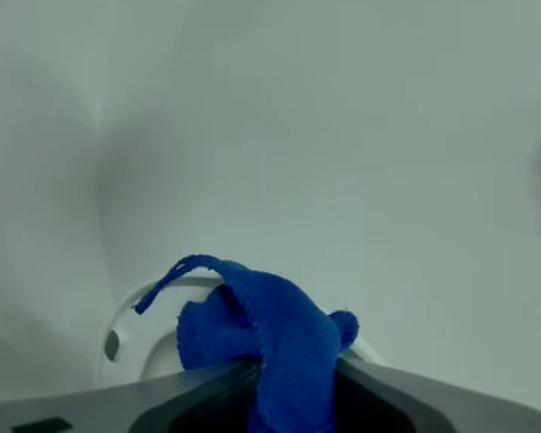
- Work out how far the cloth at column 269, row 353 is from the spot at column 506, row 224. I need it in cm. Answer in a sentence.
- The real-world distance between the cloth at column 269, row 353 and the spot at column 506, row 224 is approximately 42.3 centimeters.
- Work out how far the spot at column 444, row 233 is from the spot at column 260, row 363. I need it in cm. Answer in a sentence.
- The real-world distance between the spot at column 444, row 233 and the spot at column 260, row 363 is approximately 36.0 centimeters.
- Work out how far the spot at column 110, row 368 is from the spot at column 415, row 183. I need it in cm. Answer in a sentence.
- The real-world distance between the spot at column 110, row 368 and the spot at column 415, row 183 is approximately 47.4 centimeters.
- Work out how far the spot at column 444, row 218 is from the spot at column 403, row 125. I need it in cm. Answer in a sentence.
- The real-world distance between the spot at column 444, row 218 and the spot at column 403, row 125 is approximately 16.2 centimeters.
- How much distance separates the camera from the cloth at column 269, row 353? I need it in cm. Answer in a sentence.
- The distance from the camera to the cloth at column 269, row 353 is 9.0 centimeters.
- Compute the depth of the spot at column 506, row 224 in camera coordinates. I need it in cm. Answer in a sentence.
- Along the camera's viewing axis, the spot at column 506, row 224 is 26.4 centimeters out.
